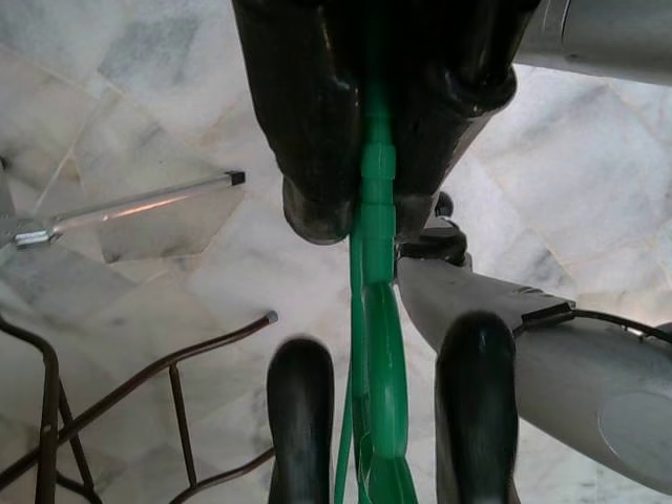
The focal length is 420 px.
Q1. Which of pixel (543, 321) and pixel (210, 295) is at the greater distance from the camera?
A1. pixel (210, 295)

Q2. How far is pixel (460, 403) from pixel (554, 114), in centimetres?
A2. approximately 80.5 centimetres

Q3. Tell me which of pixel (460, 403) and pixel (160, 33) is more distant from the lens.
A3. pixel (160, 33)

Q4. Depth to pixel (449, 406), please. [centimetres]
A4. approximately 9.0 centimetres

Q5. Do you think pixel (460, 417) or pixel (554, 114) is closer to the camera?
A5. pixel (460, 417)

